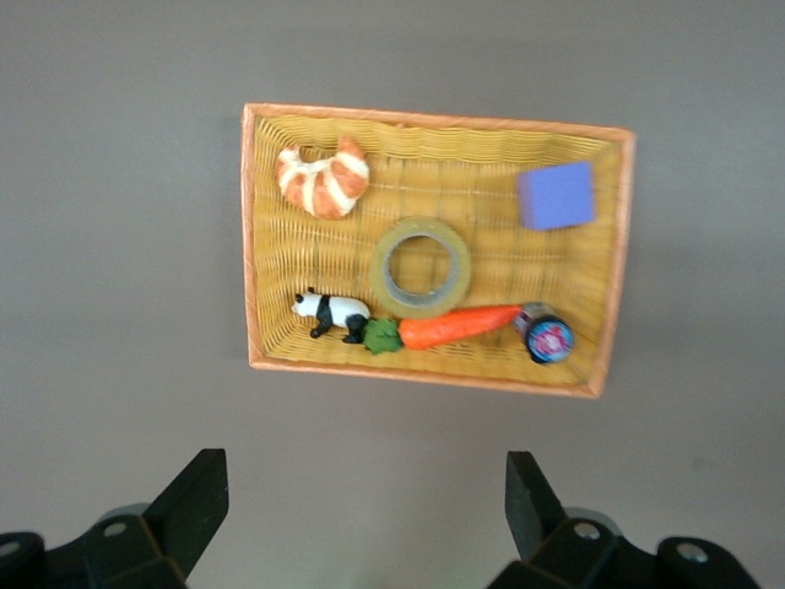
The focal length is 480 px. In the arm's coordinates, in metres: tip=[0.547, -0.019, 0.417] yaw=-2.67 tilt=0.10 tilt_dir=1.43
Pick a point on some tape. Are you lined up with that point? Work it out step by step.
Tape: pixel (407, 306)
Spot straight below the gripper: (406, 298)
Offset right in the picture: about 0.002 m
Offset up in the picture: about -0.007 m
Picture right, in the arm's axes = (cos(yaw), sin(yaw)) = (cos(-2.67), sin(-2.67)) = (-0.891, -0.454)
Picture up, in the arm's axes = (-sin(yaw), cos(yaw)) = (0.454, -0.891)
Move = offset right * picture right + offset up * picture up = 0.002 * (-0.891, -0.454) + (-0.007) * (0.454, -0.891) = (-0.005, 0.005) m
Target = tip + move = (0.547, -0.019) + (-0.005, 0.005) = (0.542, -0.014) m
Length of the move = sqrt((-0.005)^2 + 0.005^2) = 0.007 m
Lined up (within 0.02 m)? 0.007 < 0.02, so yes
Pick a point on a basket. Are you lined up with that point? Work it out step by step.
Basket: pixel (443, 166)
Spot straight below the gripper: (406, 298)
Offset right in the picture: about 0.045 m
Offset up in the picture: about 0.148 m
Picture right, in the arm's axes = (cos(yaw), sin(yaw)) = (cos(-2.67), sin(-2.67)) = (-0.891, -0.454)
Picture up, in the arm's axes = (-sin(yaw), cos(yaw)) = (0.454, -0.891)
Move = offset right * picture right + offset up * picture up = 0.045 * (-0.891, -0.454) + 0.148 * (0.454, -0.891) = (0.027, -0.152) m
Target = tip + move = (0.547, -0.019) + (0.027, -0.152) = (0.574, -0.171) m
Length of the move = sqrt(0.027^2 + (-0.152)^2) = 0.154 m
Lined up (within 0.02 m)? 0.154 >= 0.02, so no
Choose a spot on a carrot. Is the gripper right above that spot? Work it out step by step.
Carrot: pixel (421, 334)
Spot straight below the gripper: (406, 298)
Offset right in the picture: about 0.017 m
Offset up in the picture: about -0.041 m
Picture right, in the arm's axes = (cos(yaw), sin(yaw)) = (cos(-2.67), sin(-2.67)) = (-0.891, -0.454)
Picture up, in the arm's axes = (-sin(yaw), cos(yaw)) = (0.454, -0.891)
Move = offset right * picture right + offset up * picture up = 0.017 * (-0.891, -0.454) + (-0.041) * (0.454, -0.891) = (-0.034, 0.029) m
Target = tip + move = (0.547, -0.019) + (-0.034, 0.029) = (0.513, 0.010) m
Length of the move = sqrt((-0.034)^2 + 0.029^2) = 0.045 m
Lined up (within 0.02 m)? 0.045 >= 0.02, so no
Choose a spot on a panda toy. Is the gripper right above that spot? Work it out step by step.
Panda toy: pixel (341, 312)
Spot straight below the gripper: (406, 298)
Offset right in the picture: about -0.074 m
Offset up in the picture: about -0.015 m
Picture right, in the arm's axes = (cos(yaw), sin(yaw)) = (cos(-2.67), sin(-2.67)) = (-0.891, -0.454)
Picture up, in the arm's axes = (-sin(yaw), cos(yaw)) = (0.454, -0.891)
Move = offset right * picture right + offset up * picture up = -0.074 * (-0.891, -0.454) + (-0.015) * (0.454, -0.891) = (0.059, 0.047) m
Target = tip + move = (0.547, -0.019) + (0.059, 0.047) = (0.606, 0.028) m
Length of the move = sqrt(0.059^2 + 0.047^2) = 0.075 m
Lined up (within 0.02 m)? 0.075 >= 0.02, so no
